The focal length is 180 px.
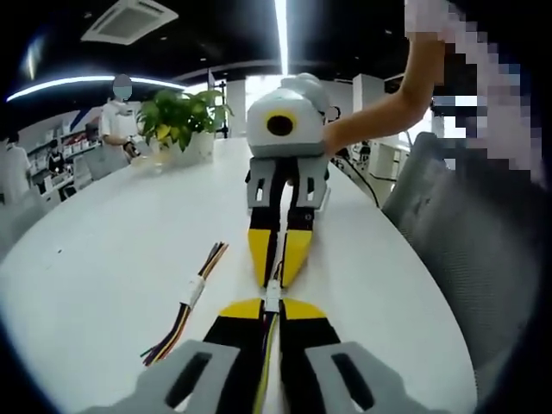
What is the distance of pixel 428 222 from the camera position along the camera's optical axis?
19.5 centimetres

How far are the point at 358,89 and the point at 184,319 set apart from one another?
5.017 m

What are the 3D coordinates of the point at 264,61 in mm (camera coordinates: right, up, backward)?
(-265, 3674, -3263)

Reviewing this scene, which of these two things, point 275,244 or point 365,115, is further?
point 365,115

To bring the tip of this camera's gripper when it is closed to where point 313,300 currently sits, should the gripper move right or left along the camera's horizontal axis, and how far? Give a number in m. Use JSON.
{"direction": "right", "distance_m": 0.035}

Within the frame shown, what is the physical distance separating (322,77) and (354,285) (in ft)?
17.854

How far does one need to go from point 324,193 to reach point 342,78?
17.887ft

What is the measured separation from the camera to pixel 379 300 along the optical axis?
13.2 cm

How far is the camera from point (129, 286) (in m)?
0.136

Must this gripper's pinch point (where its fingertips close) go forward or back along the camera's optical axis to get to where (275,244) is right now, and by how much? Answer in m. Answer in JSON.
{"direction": "forward", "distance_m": 0.036}

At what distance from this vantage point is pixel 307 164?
182 millimetres

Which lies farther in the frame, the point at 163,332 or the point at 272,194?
the point at 272,194

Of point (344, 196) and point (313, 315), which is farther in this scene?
point (344, 196)

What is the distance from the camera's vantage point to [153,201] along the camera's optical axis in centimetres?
33.6

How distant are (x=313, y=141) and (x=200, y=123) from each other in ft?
1.885

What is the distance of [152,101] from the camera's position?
49.2 centimetres

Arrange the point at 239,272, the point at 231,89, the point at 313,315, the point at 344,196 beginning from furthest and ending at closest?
the point at 231,89
the point at 344,196
the point at 239,272
the point at 313,315

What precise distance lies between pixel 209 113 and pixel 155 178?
304mm

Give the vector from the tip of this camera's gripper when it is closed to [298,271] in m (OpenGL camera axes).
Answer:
(0.026, -0.006, -0.050)

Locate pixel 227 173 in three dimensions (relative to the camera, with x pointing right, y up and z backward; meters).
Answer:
(-0.135, 0.113, -0.493)

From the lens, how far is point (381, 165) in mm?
3026

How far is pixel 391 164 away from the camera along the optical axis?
9.747 ft

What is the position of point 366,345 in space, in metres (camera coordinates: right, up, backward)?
(0.068, -0.097, -0.096)

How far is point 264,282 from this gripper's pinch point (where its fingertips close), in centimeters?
2.1

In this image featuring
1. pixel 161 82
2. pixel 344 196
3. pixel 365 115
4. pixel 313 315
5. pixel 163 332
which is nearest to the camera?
pixel 313 315

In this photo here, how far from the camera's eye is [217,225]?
0.250 meters

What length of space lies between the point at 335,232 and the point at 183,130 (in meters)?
0.584
